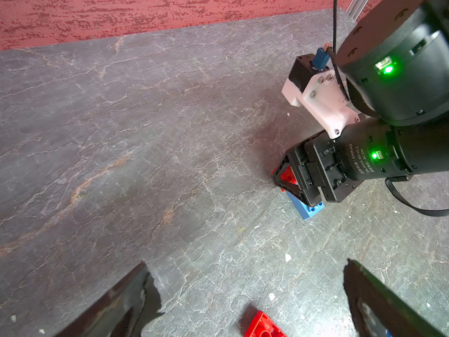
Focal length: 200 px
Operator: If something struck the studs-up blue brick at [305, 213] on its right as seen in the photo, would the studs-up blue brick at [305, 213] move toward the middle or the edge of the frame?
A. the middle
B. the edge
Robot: A
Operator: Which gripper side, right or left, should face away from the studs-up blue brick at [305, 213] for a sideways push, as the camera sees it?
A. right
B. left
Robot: B
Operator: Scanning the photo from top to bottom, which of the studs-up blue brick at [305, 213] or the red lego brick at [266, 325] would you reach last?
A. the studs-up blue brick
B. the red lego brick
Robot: B
